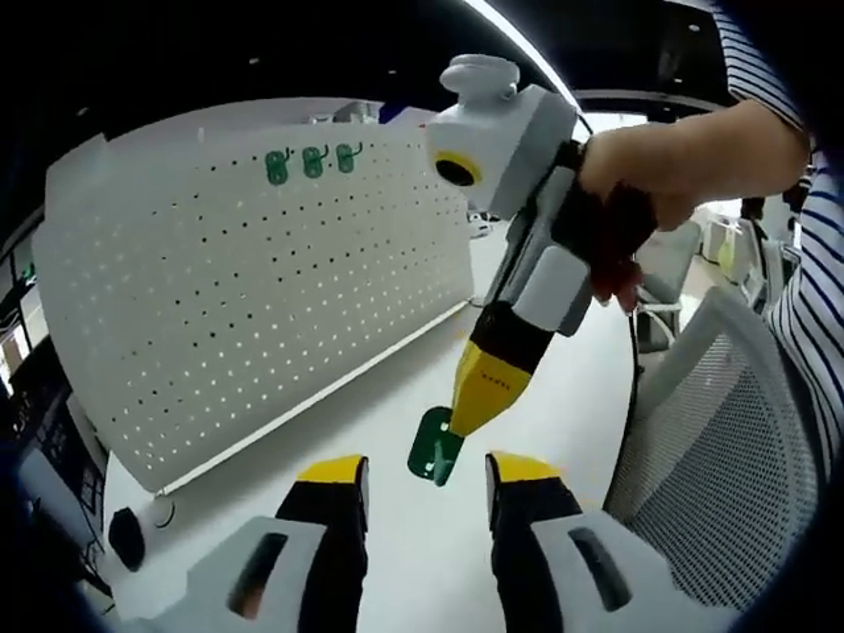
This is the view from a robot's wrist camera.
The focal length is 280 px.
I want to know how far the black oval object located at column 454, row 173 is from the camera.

~13.1 centimetres.

